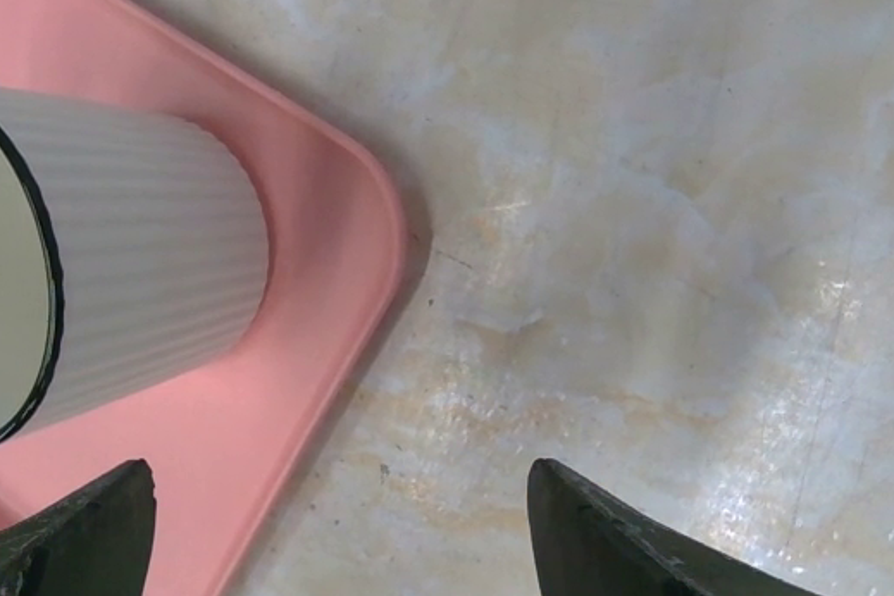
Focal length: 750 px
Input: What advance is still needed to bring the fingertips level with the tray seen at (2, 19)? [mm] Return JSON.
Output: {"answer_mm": 192}
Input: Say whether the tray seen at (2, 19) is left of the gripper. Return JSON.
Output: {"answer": true}
